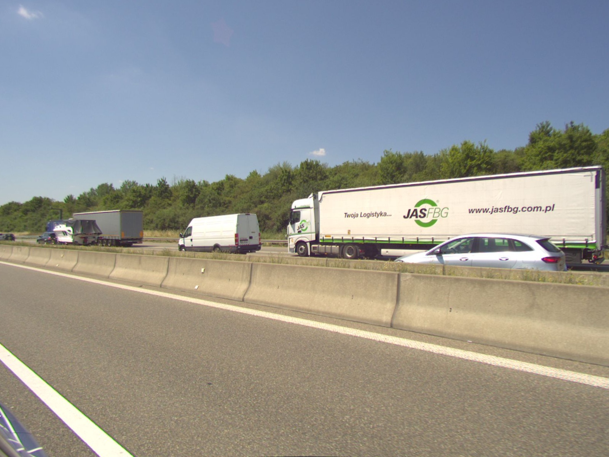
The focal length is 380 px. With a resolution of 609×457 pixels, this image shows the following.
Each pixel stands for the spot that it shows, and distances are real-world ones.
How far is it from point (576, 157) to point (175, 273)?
37.4m

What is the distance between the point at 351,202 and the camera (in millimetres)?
21362

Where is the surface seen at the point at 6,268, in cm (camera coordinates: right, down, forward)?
(-1339, 176, 1710)

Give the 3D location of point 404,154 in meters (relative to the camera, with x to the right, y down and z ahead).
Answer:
(13.81, -9.90, 52.44)

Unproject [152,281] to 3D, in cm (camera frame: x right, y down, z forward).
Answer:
(-427, 144, 1070)

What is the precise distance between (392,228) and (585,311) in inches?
608

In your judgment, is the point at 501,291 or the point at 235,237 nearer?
the point at 501,291

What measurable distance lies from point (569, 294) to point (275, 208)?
165 ft

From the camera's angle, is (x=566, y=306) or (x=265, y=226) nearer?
(x=566, y=306)

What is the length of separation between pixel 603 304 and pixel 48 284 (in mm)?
12929

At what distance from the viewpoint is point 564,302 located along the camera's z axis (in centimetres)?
449

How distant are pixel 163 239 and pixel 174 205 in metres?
22.5

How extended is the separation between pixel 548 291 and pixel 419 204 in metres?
14.4

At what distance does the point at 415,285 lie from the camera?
18.7ft

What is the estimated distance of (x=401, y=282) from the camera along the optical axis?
231 inches

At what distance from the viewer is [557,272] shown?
292 inches

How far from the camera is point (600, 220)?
550 inches

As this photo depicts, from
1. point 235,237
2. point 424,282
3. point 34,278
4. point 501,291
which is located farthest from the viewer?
point 235,237

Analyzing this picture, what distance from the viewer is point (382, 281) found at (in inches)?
239

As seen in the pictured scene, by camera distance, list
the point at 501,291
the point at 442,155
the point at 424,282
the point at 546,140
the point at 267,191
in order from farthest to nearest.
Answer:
1. the point at 267,191
2. the point at 442,155
3. the point at 546,140
4. the point at 424,282
5. the point at 501,291

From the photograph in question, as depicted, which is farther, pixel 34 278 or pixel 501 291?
pixel 34 278

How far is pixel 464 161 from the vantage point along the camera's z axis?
41.4 m

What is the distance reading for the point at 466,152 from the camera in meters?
40.5
